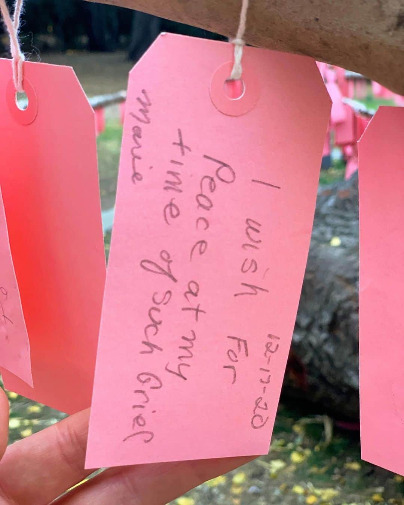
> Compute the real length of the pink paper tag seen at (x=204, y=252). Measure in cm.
11.9 cm.
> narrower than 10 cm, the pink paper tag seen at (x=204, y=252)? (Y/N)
Y.
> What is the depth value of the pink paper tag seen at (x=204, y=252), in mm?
198 mm.
